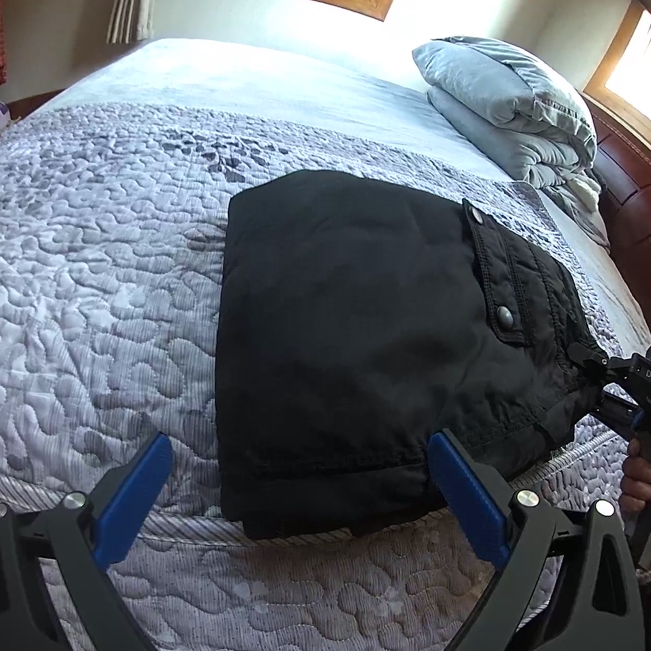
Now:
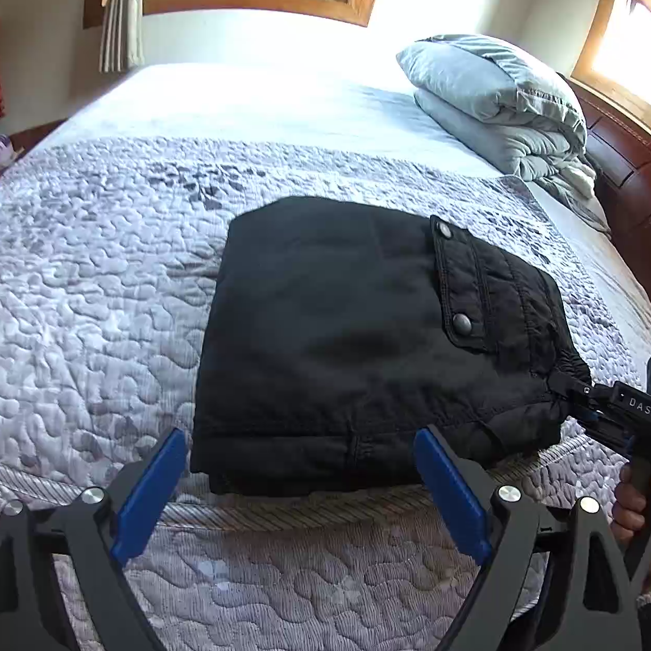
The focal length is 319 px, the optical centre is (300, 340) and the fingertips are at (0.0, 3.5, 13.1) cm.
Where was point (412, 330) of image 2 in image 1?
[463, 326]
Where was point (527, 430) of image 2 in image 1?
[566, 425]
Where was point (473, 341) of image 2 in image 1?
[514, 334]
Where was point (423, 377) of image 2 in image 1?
[484, 383]
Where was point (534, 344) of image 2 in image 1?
[559, 337]
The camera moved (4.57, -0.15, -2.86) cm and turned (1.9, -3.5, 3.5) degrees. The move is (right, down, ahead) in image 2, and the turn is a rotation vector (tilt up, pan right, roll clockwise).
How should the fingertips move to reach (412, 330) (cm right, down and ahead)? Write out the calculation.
In image 1: (463, 326)
Lens distortion: too large to triangulate
Depth by eye ~ 20.5 cm
Right of the camera ~ 7.5 cm
Down from the camera ~ -0.7 cm
From the fingertips = (right, down, depth) - fingertips = (7.5, -0.7, 20.5) - (0.0, 3.5, 13.1) = (7.5, -4.2, 7.4) cm
Would closing now pinch that exact spot? no
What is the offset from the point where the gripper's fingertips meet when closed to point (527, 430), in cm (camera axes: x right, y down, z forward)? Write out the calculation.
In image 1: (566, 425)
Lens distortion: too large to triangulate
Depth by eye ~ 19.1 cm
Right of the camera ~ 17.3 cm
Down from the camera ~ 6.9 cm
From the fingertips = (right, down, depth) - fingertips = (17.3, 6.9, 19.1) - (0.0, 3.5, 13.1) = (17.3, 3.4, 6.0) cm
Would closing now pinch that exact spot? no
